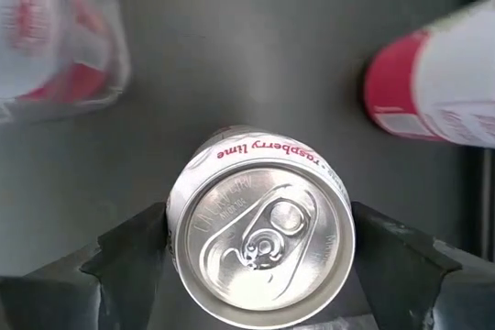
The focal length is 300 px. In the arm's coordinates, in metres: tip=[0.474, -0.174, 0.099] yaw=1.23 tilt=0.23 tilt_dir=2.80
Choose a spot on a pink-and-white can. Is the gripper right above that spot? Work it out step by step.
Pink-and-white can: at (260, 223)
Spot straight below the gripper: (251, 216)
Gap right in the picture ≈ 0.001 m
Gap up in the picture ≈ 0.004 m
Picture right, in the arm's axes = (cos(yaw), sin(yaw)) = (cos(1.23), sin(1.23)) = (0.334, 0.942)
Picture up, in the arm's axes = (-sin(yaw), cos(yaw)) = (-0.942, 0.334)
Move = gap right * picture right + gap up * picture up = 0.001 * (0.334, 0.942) + 0.004 * (-0.942, 0.334) = (-0.003, 0.002) m
New position = tip + move = (0.474, -0.174) + (-0.003, 0.002) = (0.471, -0.172) m
Distance to move = sqrt((-0.003)^2 + 0.002^2) = 0.004 m
Lined up (within 0.02 m)? 0.004 < 0.02, so yes
